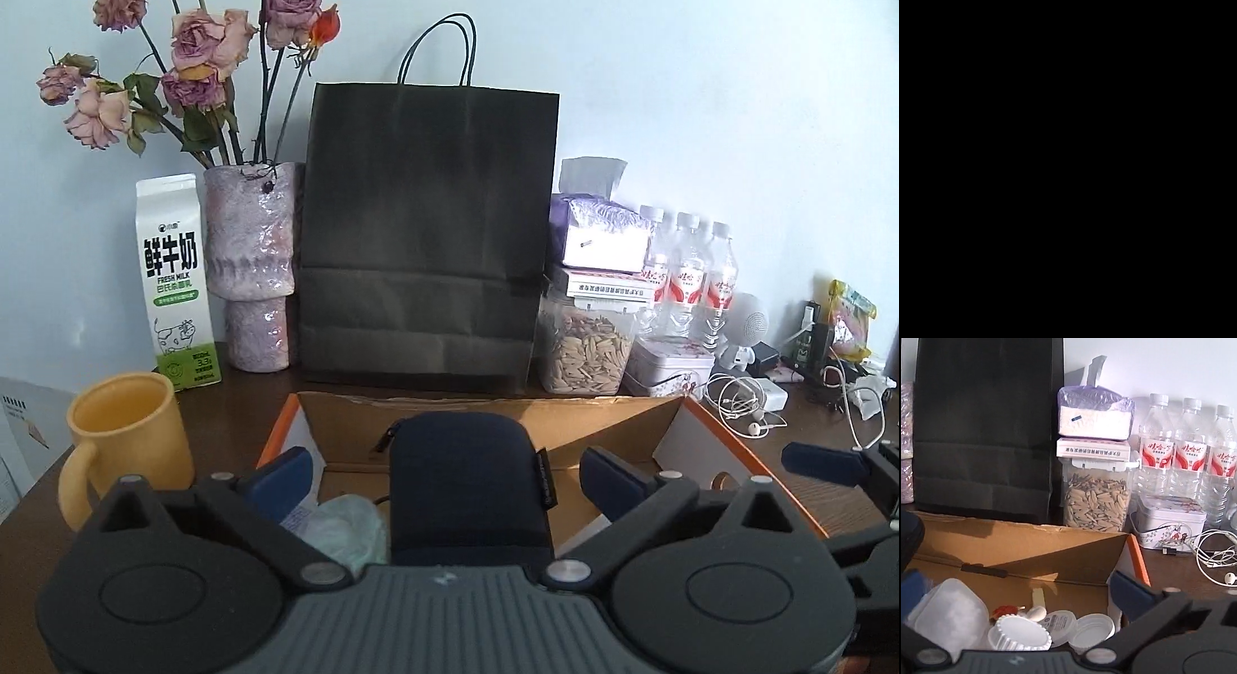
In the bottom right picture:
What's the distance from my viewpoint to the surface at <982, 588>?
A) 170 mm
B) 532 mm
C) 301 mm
C) 301 mm

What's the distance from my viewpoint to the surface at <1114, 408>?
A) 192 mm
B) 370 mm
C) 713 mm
B) 370 mm

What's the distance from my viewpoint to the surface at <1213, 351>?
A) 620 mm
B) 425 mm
B) 425 mm

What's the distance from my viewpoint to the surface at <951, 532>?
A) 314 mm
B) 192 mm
A) 314 mm

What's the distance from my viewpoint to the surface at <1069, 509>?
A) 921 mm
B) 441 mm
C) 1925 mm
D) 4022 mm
B) 441 mm

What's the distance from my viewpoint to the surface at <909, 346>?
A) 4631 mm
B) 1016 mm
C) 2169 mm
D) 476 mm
D) 476 mm

